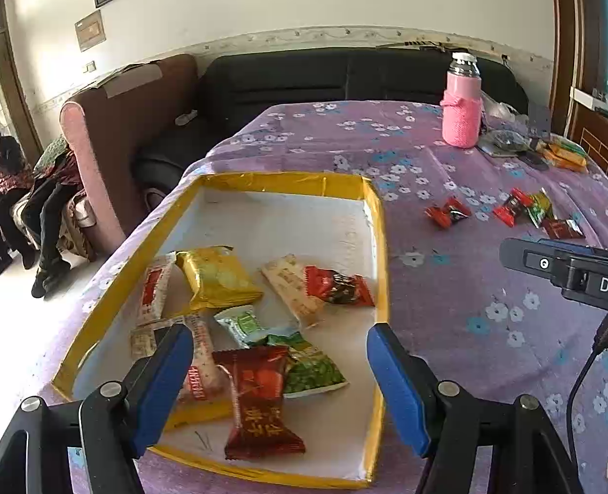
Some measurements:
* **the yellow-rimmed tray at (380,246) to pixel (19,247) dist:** 236cm.
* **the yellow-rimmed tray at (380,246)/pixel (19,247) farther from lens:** Pixel (19,247).
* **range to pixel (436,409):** 7cm.
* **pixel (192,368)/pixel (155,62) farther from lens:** Pixel (155,62).
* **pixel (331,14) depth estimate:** 136cm.
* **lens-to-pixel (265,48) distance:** 155cm.
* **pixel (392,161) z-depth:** 46cm.
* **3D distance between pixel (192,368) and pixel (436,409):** 17cm.
